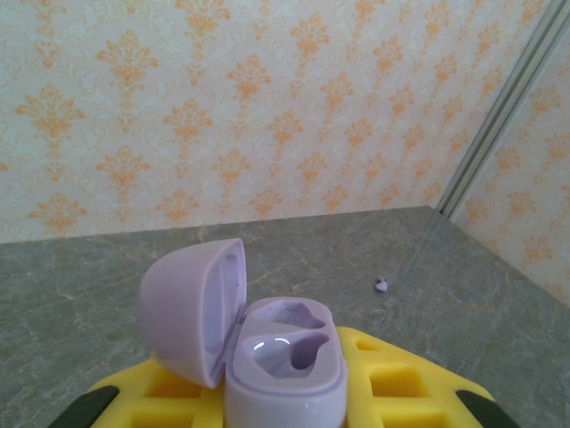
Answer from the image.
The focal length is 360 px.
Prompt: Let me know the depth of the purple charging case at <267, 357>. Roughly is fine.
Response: 0.07 m

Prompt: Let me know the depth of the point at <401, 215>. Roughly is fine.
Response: 0.75 m

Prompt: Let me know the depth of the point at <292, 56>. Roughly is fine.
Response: 0.46 m

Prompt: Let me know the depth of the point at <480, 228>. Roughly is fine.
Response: 0.80 m

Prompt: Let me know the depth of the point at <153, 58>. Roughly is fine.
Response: 0.38 m

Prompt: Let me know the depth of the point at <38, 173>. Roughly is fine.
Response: 0.39 m

